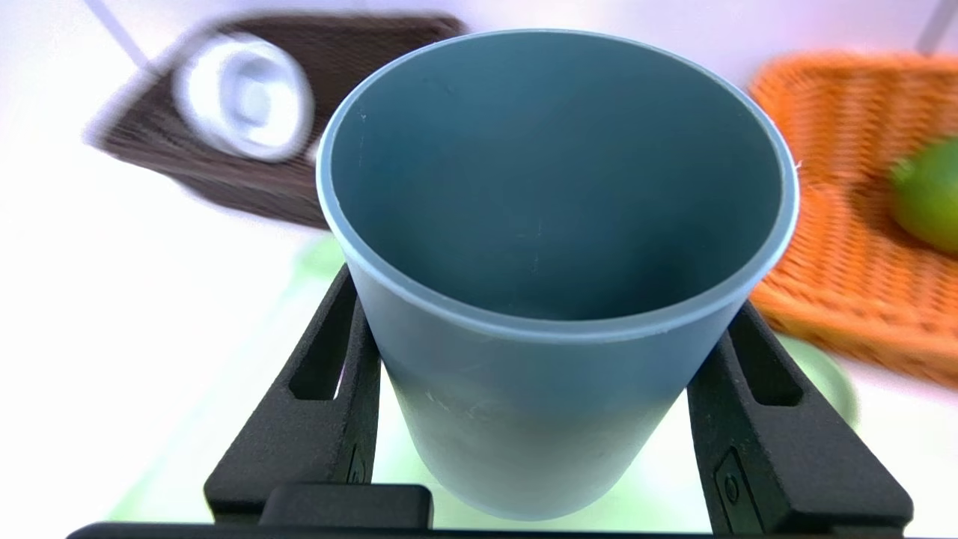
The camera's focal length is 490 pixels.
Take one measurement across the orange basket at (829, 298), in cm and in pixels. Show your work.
True size ≈ 18.2 cm
Edges: (854, 55), (854, 357)
Size in pixels = 357 - 55 = 302 px
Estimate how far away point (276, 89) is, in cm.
46.8
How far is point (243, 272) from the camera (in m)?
0.417
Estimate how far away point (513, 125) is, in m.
0.114
